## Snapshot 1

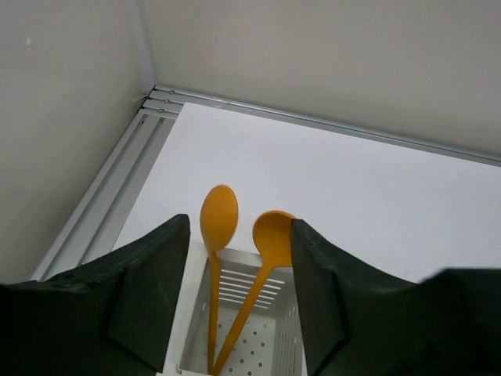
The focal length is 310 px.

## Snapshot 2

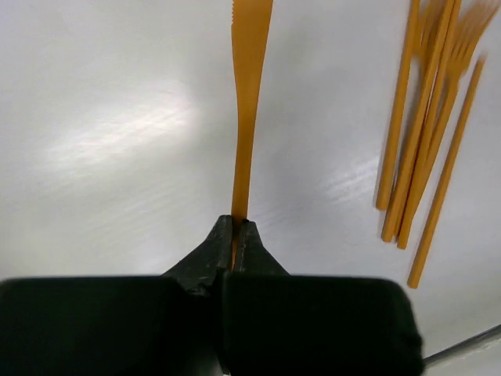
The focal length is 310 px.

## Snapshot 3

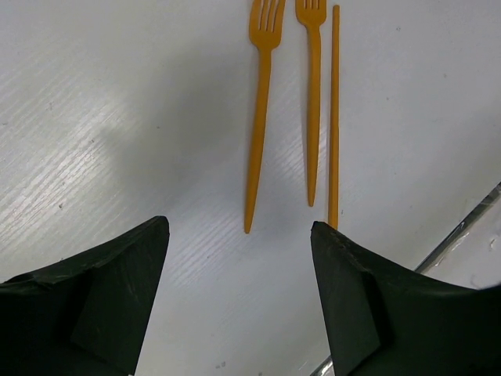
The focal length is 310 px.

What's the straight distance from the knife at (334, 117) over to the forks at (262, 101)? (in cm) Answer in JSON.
{"answer_cm": 6.0}
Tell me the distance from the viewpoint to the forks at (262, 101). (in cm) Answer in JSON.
{"answer_cm": 21.3}
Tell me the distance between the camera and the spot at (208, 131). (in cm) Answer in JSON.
{"answer_cm": 20.9}
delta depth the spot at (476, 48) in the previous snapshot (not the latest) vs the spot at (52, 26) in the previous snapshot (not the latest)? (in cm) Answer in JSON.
{"answer_cm": 3.6}
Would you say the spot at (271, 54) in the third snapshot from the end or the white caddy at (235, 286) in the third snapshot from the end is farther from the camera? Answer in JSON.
{"answer": "spot at (271, 54) in the third snapshot from the end"}
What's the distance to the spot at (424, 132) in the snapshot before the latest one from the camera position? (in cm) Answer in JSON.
{"answer_cm": 22.8}
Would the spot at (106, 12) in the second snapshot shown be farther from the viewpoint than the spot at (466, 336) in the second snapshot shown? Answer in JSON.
{"answer": false}
